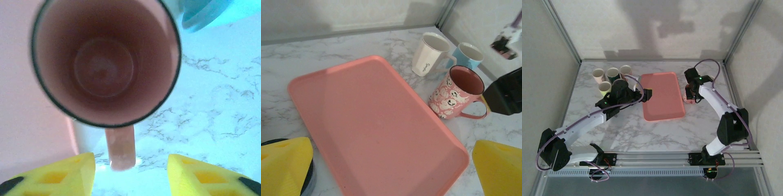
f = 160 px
The white mug at (x=430, y=53) is at a depth of forty-one centimetres.
Along the depth axis, the spot at (x=479, y=33) lies beyond the spot at (x=334, y=62) by twenty-one centimetres.
Taking depth into account, the white mug at (x=430, y=53) and the pink tray at (x=371, y=122) are twenty-three centimetres apart.
The pink tray at (x=371, y=122) is at a depth of thirty-six centimetres.
